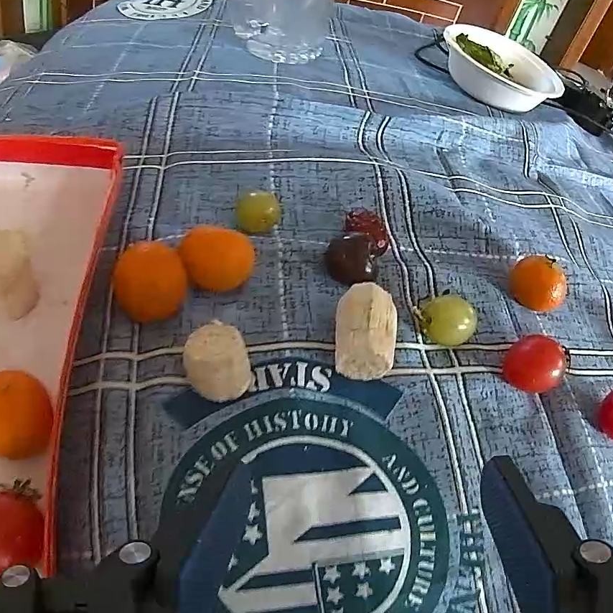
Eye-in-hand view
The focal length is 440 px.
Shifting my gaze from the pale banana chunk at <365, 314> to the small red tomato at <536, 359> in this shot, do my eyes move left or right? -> right
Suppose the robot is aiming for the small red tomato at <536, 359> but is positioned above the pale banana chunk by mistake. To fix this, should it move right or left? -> right
